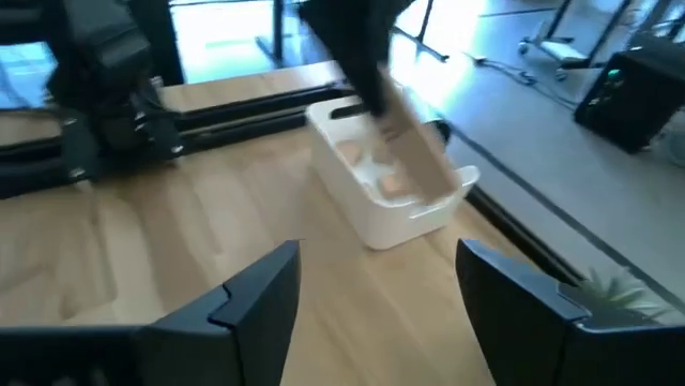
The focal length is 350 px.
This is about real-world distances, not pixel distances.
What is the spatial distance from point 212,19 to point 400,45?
5.513ft

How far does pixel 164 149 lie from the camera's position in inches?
16.89

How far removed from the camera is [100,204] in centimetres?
39.1

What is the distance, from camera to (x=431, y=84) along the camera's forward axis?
2697 mm

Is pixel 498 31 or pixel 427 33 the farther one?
pixel 498 31

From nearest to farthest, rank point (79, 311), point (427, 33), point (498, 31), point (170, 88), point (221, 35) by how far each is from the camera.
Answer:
1. point (79, 311)
2. point (170, 88)
3. point (221, 35)
4. point (427, 33)
5. point (498, 31)

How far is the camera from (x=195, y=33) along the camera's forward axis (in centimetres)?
275.7

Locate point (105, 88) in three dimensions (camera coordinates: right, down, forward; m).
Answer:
(-0.250, -0.107, 0.351)

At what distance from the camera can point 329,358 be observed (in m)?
0.306

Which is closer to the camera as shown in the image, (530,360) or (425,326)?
(530,360)

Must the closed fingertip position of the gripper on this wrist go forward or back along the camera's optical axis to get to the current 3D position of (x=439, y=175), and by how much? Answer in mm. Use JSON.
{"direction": "forward", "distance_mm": 114}

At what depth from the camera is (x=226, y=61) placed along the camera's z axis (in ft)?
8.193

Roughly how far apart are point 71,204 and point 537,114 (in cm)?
284.2

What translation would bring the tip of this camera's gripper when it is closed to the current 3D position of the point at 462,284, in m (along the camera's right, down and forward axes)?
(0.022, 0.008, -0.010)

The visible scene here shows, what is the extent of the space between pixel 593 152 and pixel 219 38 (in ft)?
9.447

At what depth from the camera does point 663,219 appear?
191.0 centimetres

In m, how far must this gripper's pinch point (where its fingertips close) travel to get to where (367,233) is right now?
0.275

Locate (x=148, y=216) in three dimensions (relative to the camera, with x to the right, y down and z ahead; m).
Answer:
(-0.227, 0.026, 0.389)

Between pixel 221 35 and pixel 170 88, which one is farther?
pixel 221 35

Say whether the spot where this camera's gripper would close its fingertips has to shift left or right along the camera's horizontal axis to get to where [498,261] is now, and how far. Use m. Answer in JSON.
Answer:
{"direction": "right", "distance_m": 0.027}

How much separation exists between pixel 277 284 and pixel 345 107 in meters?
0.427

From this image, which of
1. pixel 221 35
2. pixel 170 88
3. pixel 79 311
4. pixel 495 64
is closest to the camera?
pixel 79 311

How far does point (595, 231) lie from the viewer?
5.786 feet

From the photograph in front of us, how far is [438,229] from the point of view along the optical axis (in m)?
0.431

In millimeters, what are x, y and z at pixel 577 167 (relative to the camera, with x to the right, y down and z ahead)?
(1422, -157, 2145)

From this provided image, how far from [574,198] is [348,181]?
200.1 cm

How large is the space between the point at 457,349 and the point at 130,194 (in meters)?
0.398
